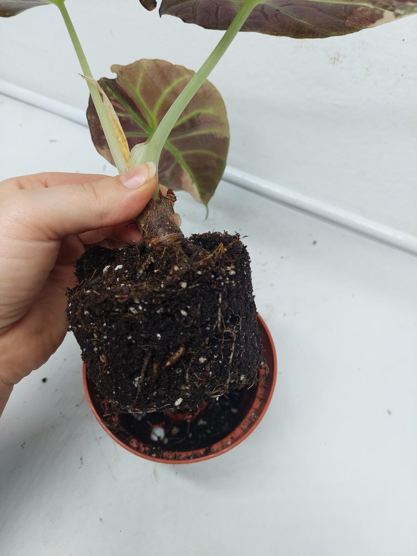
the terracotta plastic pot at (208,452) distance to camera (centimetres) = 24.9
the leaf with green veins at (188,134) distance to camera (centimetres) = 29.0
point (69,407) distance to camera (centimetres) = 29.8
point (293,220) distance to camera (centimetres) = 36.2
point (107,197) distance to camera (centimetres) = 22.1
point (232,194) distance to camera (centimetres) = 36.9
